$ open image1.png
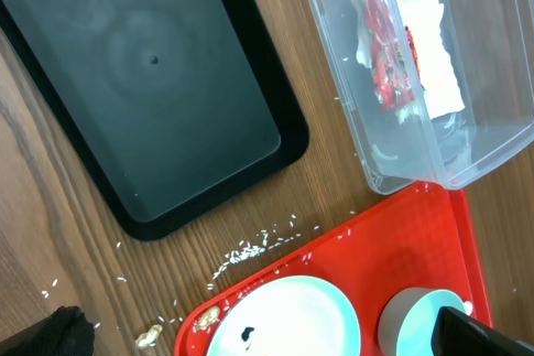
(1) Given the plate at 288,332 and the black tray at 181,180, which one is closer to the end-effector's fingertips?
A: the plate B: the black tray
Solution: B
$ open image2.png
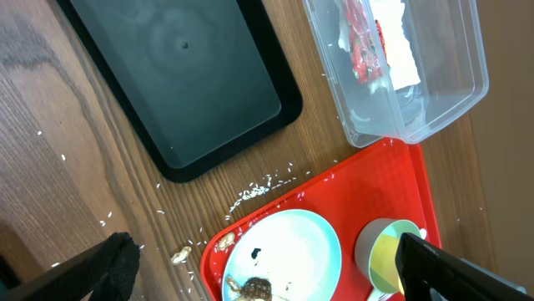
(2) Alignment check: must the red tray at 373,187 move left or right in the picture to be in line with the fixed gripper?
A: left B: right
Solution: A
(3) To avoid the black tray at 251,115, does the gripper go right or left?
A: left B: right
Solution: B
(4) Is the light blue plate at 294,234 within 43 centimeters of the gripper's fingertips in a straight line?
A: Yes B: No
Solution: A
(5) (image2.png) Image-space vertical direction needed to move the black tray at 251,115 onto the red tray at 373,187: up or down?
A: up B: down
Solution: B
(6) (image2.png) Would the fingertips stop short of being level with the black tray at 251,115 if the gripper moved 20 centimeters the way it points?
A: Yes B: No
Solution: A
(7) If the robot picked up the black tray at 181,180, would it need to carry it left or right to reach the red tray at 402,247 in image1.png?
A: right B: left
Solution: A
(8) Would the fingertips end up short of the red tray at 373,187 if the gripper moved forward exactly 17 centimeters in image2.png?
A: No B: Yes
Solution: B
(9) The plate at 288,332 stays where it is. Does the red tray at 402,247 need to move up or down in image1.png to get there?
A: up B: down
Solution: B
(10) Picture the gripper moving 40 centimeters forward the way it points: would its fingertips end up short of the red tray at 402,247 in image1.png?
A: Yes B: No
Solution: B
